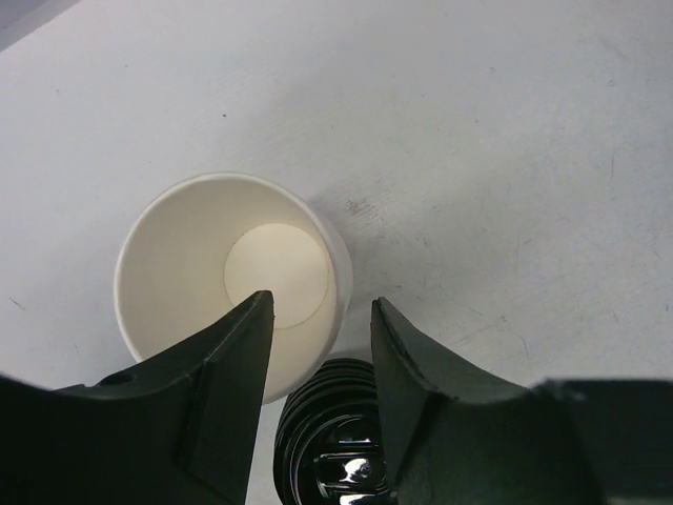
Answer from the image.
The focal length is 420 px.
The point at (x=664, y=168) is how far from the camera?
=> 29.4 cm
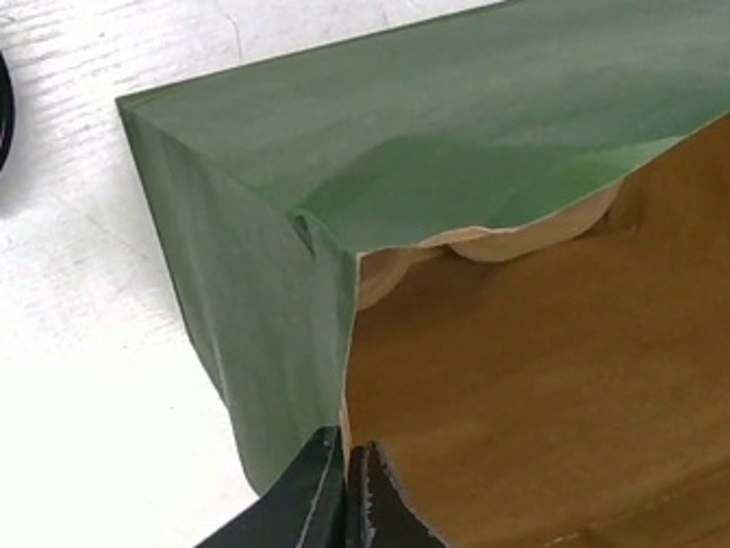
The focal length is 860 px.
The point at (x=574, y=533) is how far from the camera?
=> 22.0 cm
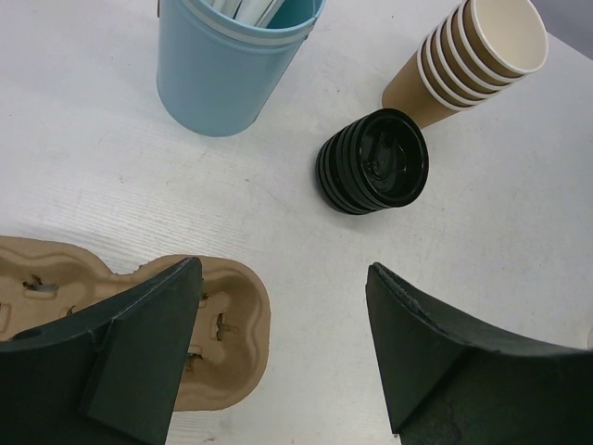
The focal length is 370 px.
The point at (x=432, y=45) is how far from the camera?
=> 33.6 cm
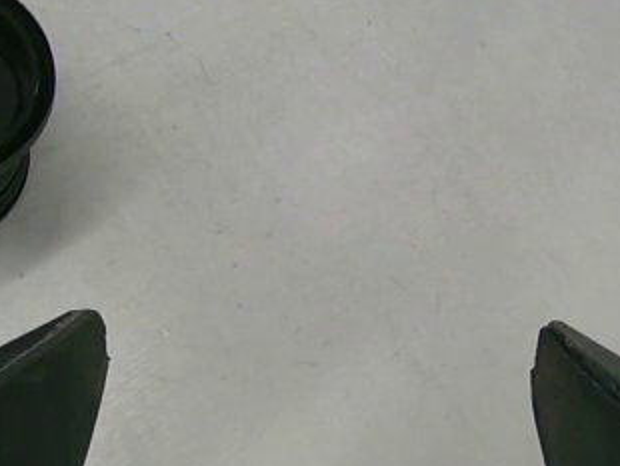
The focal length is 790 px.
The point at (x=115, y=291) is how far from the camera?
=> 37.5 cm
